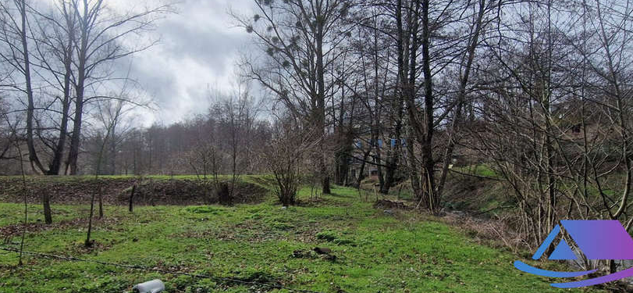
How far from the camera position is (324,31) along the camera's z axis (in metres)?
20.0

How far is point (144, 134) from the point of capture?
1536 inches

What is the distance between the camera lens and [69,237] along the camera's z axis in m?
7.00

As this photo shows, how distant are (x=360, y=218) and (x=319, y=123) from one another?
732 cm

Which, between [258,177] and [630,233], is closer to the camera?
[630,233]

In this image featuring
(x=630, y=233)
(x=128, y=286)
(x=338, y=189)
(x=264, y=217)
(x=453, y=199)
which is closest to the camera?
(x=128, y=286)

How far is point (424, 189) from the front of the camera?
472 inches

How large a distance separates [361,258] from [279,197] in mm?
7273

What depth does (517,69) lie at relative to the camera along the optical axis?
6.94 m

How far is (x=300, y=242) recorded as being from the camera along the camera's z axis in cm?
712

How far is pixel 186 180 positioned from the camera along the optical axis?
17121 millimetres

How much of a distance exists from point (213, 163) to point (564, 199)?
11.3 meters

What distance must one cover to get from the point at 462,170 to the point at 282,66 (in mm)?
10804

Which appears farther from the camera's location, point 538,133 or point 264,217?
point 264,217

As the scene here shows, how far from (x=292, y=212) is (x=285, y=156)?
2.17m

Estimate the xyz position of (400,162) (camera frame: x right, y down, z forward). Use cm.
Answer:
(304, 58, 1451)

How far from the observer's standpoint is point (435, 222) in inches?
386

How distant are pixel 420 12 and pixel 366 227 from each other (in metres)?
6.93

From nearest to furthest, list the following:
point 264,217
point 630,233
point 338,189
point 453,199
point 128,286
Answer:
point 128,286
point 630,233
point 264,217
point 453,199
point 338,189

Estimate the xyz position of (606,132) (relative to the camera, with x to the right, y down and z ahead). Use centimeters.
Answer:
(408, -20, 579)

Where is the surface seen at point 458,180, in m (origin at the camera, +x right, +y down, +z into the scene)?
(5.67, 1.36, 16.01)

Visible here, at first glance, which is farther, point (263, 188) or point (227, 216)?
point (263, 188)

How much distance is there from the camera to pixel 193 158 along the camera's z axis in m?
16.2
